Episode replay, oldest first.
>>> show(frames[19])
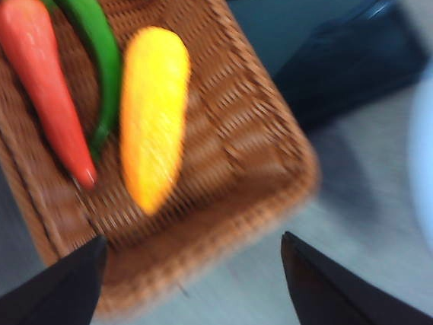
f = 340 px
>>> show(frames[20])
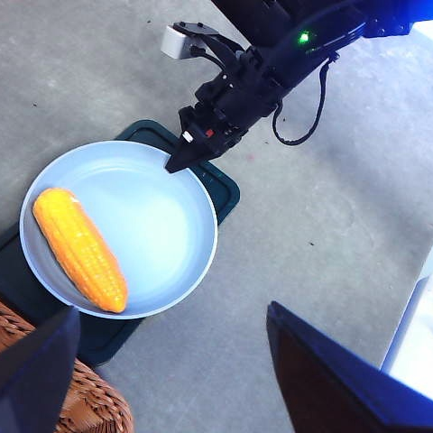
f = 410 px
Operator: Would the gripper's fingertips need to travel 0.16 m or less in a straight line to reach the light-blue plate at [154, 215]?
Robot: No.
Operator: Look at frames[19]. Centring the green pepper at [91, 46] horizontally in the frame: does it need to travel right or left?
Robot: Right.
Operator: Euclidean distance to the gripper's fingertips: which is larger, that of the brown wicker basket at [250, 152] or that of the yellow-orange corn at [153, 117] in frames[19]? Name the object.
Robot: The brown wicker basket.
